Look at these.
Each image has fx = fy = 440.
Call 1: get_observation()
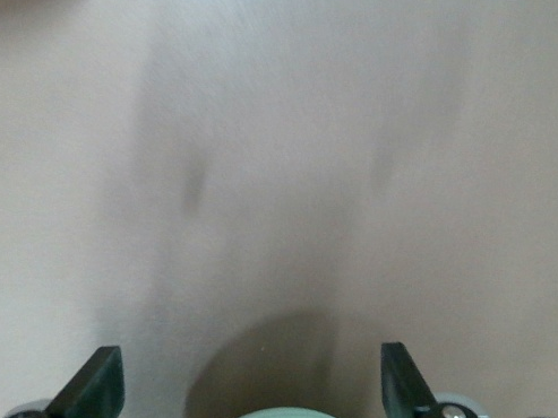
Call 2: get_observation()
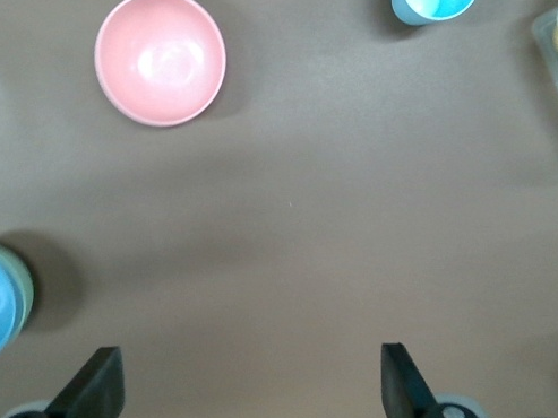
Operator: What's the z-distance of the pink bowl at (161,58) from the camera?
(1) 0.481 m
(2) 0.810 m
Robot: (1) 0.481 m
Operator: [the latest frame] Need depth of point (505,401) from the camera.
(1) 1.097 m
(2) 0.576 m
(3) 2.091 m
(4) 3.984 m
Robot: (2) 0.576 m
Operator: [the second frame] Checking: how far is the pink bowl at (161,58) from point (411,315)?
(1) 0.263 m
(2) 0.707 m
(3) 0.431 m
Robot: (3) 0.431 m
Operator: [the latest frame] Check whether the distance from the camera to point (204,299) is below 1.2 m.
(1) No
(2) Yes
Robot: (2) Yes
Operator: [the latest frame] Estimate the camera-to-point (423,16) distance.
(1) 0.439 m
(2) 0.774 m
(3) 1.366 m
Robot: (1) 0.439 m
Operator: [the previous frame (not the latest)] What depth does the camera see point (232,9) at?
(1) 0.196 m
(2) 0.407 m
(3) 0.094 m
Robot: (1) 0.196 m
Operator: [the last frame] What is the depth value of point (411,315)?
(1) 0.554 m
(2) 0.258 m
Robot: (1) 0.554 m
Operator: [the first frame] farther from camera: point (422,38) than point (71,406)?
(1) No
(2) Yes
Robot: (2) Yes
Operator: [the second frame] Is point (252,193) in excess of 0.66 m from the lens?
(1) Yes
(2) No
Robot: (2) No
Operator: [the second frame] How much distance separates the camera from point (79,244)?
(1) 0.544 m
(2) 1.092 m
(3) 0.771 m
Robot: (1) 0.544 m
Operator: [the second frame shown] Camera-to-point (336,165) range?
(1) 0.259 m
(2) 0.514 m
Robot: (2) 0.514 m
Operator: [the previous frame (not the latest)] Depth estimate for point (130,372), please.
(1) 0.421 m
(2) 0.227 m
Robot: (2) 0.227 m
